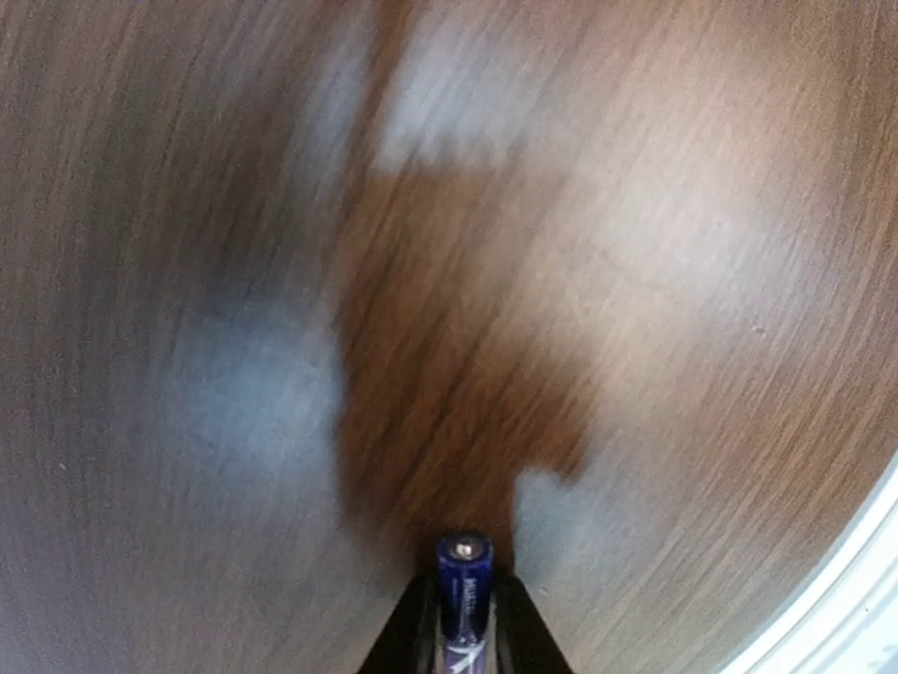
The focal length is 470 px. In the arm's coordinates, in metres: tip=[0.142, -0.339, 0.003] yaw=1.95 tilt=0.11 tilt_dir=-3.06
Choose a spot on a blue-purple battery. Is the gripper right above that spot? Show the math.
Blue-purple battery: at (463, 590)
Where the gripper would land: (465, 596)
Error right in the picture ≈ 0.000 m
Error up in the picture ≈ 0.010 m
Picture right, in the arm's axes = (cos(yaw), sin(yaw)) = (cos(1.95), sin(1.95)) = (-0.370, 0.929)
Picture up, in the arm's axes = (-sin(yaw), cos(yaw)) = (-0.929, -0.370)
Move = error right × picture right + error up × picture up = 0.000 × (-0.370, 0.929) + 0.010 × (-0.929, -0.370) = (-0.009, -0.004) m
Target = tip + move = (0.142, -0.339) + (-0.009, -0.004) = (0.133, -0.343) m
Length of the move = √((-0.009)² + (-0.004)²) = 0.010 m
Lined up (within 0.02 m)? 0.010 < 0.02, so yes
